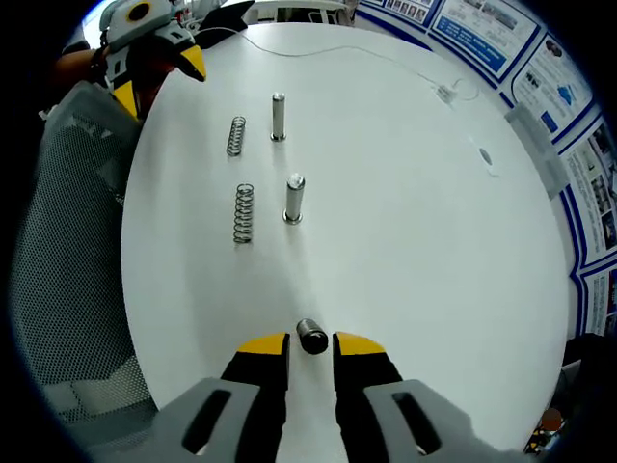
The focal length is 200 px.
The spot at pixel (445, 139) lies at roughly 10.1 in from the camera.
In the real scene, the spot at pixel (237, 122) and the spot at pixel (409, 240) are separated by 8.9 in, point to point.
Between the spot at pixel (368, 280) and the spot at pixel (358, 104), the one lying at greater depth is the spot at pixel (358, 104).
